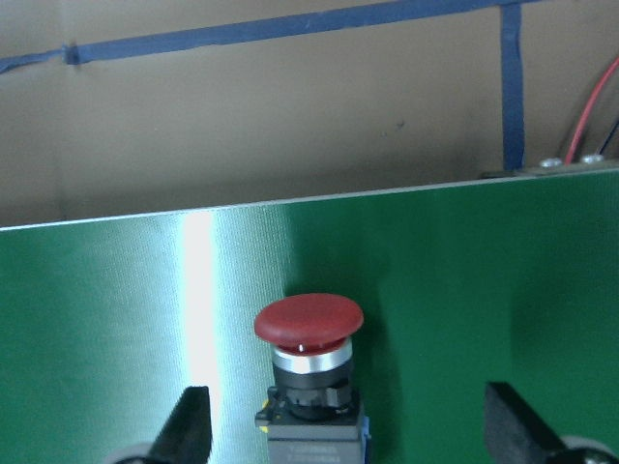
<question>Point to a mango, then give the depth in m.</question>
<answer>This image doesn't seem to have a mango in it.</answer>
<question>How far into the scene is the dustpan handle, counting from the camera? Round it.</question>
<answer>I can't spot any dustpan handle.</answer>
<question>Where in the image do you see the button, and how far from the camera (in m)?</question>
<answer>310,358, 0.16 m</answer>
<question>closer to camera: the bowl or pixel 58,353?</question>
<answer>I can't find the bowl in this picture.</answer>
